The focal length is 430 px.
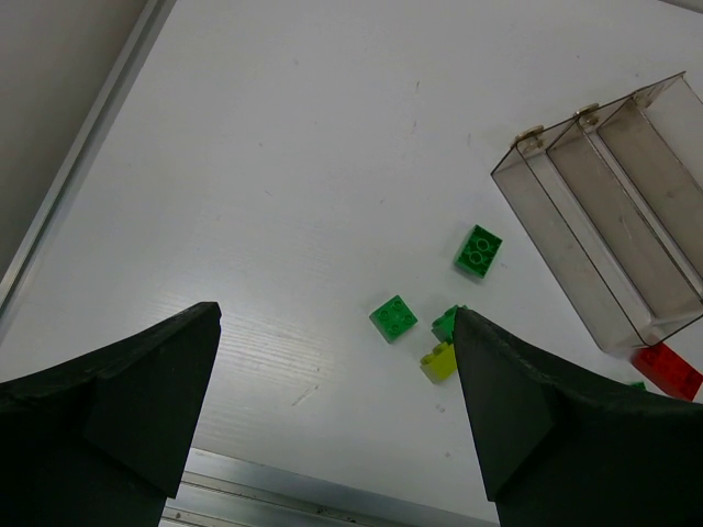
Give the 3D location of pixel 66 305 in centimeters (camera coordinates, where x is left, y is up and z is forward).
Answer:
(25.6, -3.4, 38.3)

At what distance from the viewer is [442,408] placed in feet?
1.30

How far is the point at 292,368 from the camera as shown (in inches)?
15.38

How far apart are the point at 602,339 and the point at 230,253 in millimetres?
374

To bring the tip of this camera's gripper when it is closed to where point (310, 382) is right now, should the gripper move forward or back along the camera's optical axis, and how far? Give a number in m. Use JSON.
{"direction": "forward", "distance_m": 0.240}

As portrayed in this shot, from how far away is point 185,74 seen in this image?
0.47 meters

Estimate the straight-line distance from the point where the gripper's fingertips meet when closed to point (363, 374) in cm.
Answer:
26.1

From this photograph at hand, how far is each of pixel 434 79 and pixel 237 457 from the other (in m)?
0.45

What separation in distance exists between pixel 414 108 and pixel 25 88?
15.27 inches

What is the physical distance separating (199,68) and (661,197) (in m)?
0.53

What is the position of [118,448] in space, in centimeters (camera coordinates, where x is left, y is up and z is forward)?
(4.7, -3.7, 8.7)

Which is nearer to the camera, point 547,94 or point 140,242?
point 140,242

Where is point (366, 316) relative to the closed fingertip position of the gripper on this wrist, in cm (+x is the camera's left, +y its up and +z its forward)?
(-2.0, -3.0, 26.3)

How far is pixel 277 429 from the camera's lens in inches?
14.75

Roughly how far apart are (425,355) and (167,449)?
0.31m

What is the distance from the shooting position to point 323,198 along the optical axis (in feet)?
1.45

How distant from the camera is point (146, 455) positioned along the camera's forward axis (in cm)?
9.9

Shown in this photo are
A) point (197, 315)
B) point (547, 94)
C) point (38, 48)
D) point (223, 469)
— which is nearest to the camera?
point (197, 315)

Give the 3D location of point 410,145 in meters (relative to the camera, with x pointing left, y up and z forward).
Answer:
(-0.064, 0.134, 0.473)

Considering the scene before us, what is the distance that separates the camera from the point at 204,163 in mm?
438

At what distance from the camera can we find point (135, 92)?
1.485 ft

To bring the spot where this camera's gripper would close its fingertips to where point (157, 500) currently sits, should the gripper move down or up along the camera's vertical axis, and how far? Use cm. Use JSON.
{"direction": "down", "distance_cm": 4.1}

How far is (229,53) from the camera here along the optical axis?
48.0 centimetres

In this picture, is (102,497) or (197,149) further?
(197,149)

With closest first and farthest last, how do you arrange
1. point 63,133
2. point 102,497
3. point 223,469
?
point 102,497, point 223,469, point 63,133

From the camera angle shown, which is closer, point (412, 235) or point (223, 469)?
point (223, 469)

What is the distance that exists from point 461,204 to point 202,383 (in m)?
0.38
